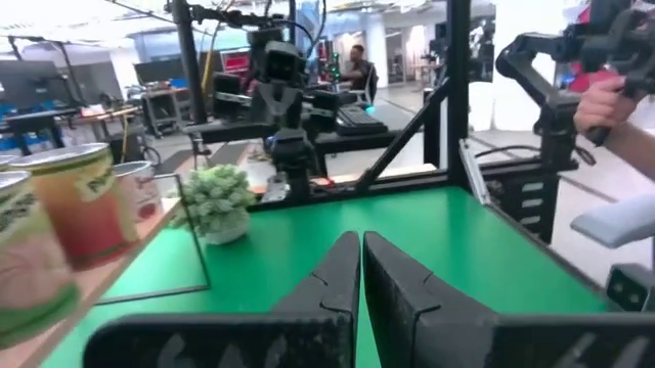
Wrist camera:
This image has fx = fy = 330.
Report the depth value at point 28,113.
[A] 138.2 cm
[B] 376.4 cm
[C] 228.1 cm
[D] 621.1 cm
B
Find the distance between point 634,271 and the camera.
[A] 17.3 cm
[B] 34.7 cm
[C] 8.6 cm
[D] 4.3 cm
B
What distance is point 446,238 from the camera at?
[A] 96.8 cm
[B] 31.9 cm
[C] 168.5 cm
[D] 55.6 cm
D
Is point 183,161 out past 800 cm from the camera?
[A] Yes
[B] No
B
